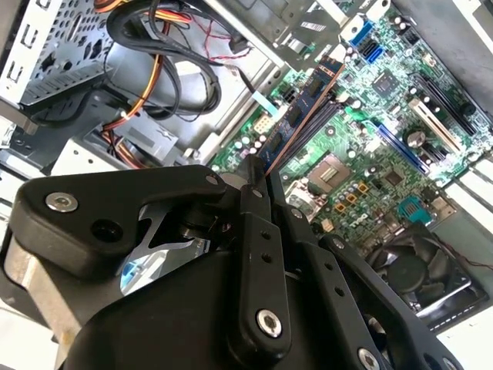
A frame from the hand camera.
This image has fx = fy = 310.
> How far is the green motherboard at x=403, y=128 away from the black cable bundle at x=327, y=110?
about 4 inches
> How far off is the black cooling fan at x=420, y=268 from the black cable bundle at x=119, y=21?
about 14 inches
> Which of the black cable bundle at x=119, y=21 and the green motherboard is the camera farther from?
the green motherboard
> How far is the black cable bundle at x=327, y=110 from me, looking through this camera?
about 13 inches
